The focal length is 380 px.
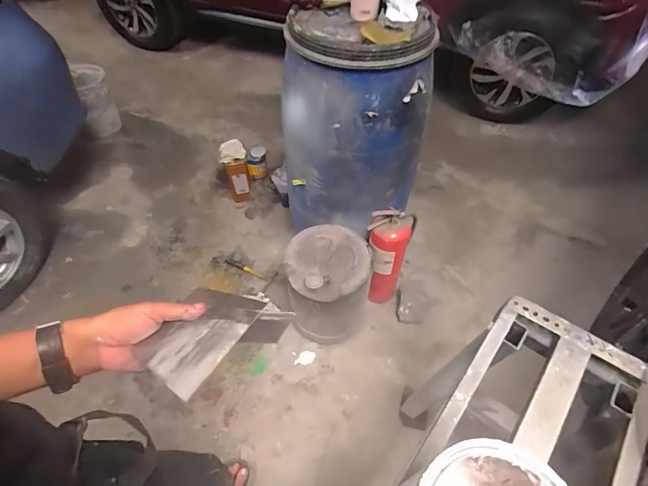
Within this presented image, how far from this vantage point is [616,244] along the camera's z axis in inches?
78.11

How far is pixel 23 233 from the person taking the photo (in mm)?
1611

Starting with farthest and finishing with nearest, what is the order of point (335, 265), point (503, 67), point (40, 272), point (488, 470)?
point (503, 67), point (40, 272), point (335, 265), point (488, 470)

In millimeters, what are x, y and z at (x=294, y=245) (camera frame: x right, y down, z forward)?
(-104, 11, 1355)

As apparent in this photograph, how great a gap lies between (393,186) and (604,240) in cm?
147.5

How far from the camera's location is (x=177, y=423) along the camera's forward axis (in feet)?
4.486

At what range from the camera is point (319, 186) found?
1342mm

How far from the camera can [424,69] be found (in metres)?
1.011

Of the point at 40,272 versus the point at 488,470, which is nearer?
the point at 488,470

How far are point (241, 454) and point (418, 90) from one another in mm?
1296

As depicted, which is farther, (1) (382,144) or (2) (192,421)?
(2) (192,421)

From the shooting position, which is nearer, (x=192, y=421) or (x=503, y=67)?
(x=192, y=421)

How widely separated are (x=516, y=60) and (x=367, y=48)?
1463mm

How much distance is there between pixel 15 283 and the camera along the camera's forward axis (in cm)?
167.5

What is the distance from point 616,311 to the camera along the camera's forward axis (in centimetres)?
138.6

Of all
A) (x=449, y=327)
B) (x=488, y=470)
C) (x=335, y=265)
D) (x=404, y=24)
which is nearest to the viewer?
(x=488, y=470)

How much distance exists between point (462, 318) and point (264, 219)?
1.123 meters

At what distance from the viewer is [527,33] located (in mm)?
1883

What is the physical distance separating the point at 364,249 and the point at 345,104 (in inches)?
19.86

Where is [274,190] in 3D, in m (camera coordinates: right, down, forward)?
(-0.298, -0.316, 2.290)

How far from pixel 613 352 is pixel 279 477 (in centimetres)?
107.1

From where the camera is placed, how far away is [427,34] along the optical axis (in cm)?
95.8

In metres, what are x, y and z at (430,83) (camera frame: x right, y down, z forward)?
(0.298, -0.447, 1.067)
